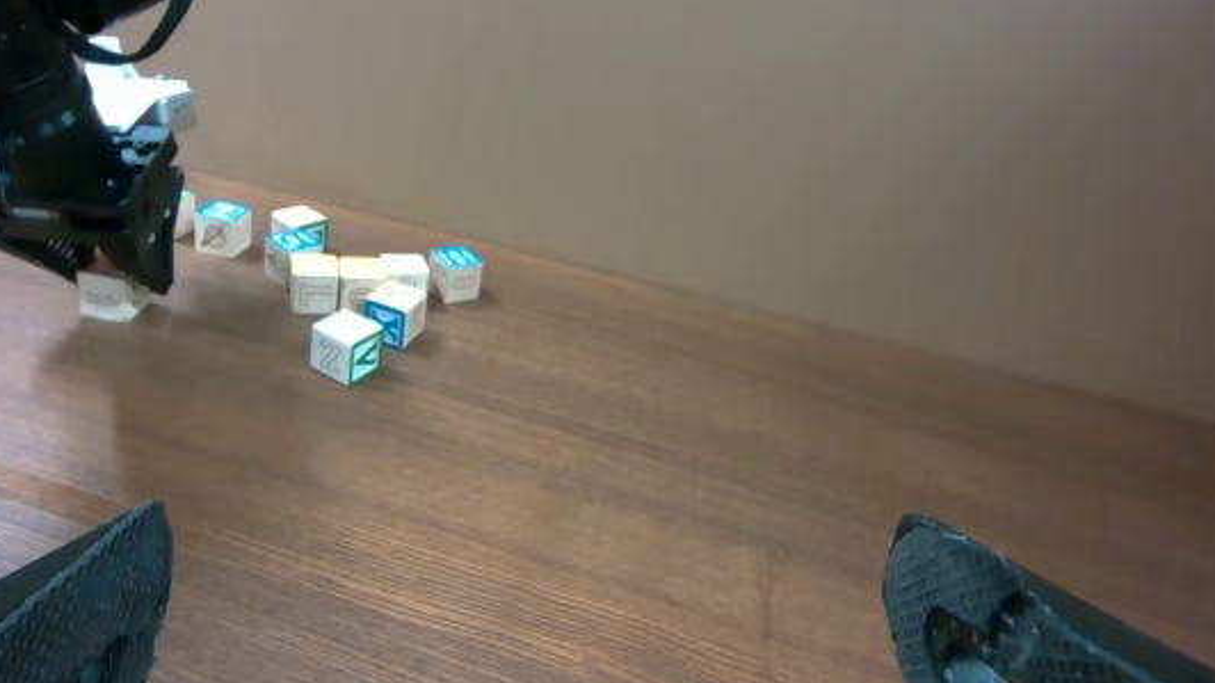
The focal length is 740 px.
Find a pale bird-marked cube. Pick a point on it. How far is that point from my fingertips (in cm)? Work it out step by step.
Where the fingertips would meet: pixel (528, 548), depth ≈ 9.5 cm
Pale bird-marked cube: pixel (346, 346), depth ≈ 41.9 cm
Forward = object depth - fingertip depth = 41.9 - 9.5 = 32.4 cm
Right of the fingertips ≈ -10.4 cm
Down from the fingertips ≈ 0.5 cm
Total distance = sqrt(forward^2 + right^2 + down^2) = sqrt(32.4^2 + (-10.4)^2 + 0.5^2) = 34.0 cm
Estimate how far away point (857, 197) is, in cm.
58.0
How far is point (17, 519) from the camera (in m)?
0.307
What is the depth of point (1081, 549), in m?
0.416
